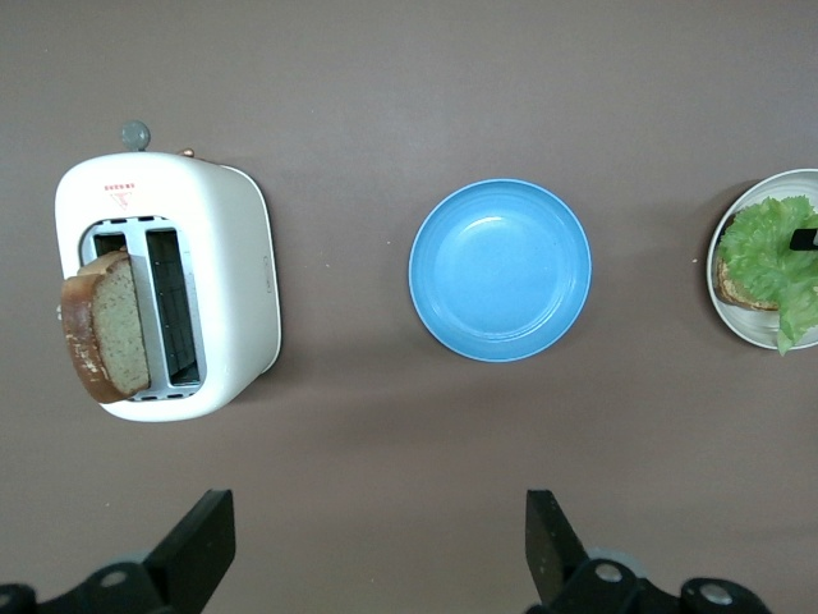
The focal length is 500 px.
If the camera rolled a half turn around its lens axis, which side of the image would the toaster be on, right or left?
right
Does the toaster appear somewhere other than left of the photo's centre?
no
